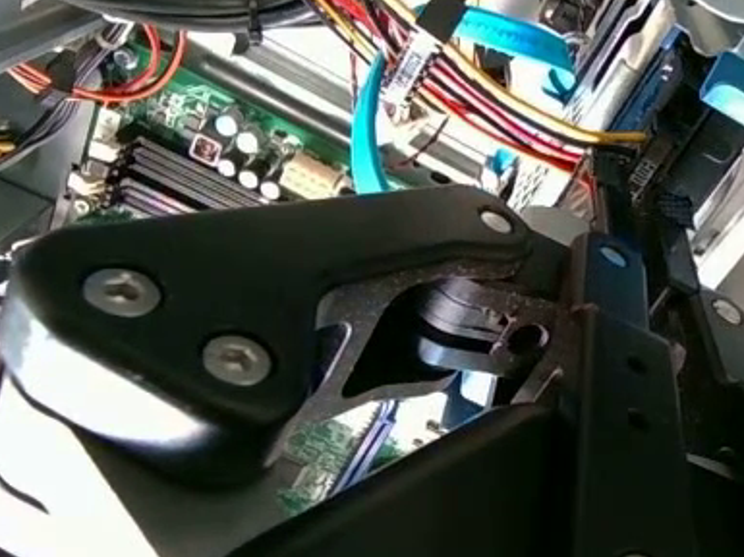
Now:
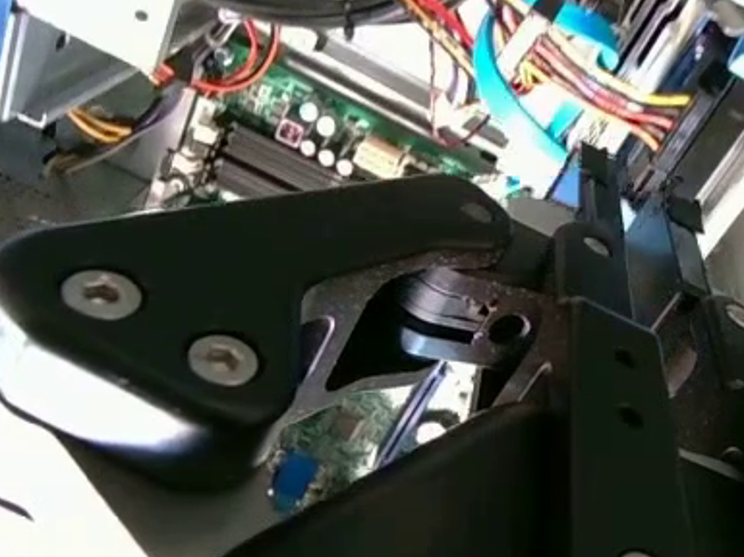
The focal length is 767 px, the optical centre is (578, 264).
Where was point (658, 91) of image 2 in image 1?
[610, 125]
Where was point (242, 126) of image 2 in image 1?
[151, 141]
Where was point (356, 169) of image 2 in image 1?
[284, 191]
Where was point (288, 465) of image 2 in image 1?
hidden
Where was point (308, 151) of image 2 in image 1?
[227, 171]
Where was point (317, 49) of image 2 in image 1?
[237, 52]
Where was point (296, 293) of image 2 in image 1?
on the gripper
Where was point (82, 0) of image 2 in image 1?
out of view
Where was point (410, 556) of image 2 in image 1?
on the gripper
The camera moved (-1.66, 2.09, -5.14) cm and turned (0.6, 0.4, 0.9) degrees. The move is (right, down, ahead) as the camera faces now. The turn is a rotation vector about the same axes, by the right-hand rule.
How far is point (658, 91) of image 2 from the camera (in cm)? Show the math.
Same point in image 1: (610, 125)
Lens distortion: small
Without the rotation = (610, 125) rotated by (-0.6, -0.4, -0.9) degrees = (602, 133)
Parallax in x = 602 - 658 = -56 px
Pixels from centre = 602 - 578 = 24 px
Depth = (focal length * move right - pixels from centre * move ahead) / parallax = (767 * (-1.66) - 24 * (-5.14)) / (-56) = (-1273.22 - (-123.36)) / (-56) = -1149.86 / (-56) = 20.5 cm
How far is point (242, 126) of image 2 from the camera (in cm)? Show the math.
Same point in image 1: (151, 141)
Lens distortion: small
Without the rotation = (151, 141) rotated by (-0.6, -0.4, -0.9) degrees = (143, 156)
Parallax in x = 143 - 242 = -99 px
Pixels from centre = 143 - 578 = -435 px
Depth = (focal length * move right - pixels from centre * move ahead) / parallax = (767 * (-1.66) - (-435) * (-5.14)) / (-99) = (-1273.22 - 2235.9) / (-99) = -3509.12 / (-99) = 35.4 cm
